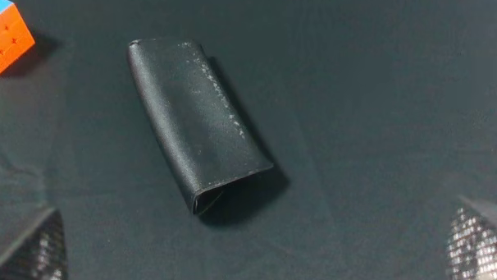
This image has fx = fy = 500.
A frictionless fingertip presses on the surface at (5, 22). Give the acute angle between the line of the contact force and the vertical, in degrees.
89
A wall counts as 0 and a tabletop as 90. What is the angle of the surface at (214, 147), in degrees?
76
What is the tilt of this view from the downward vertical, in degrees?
37
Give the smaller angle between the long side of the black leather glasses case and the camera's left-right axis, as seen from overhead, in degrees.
64
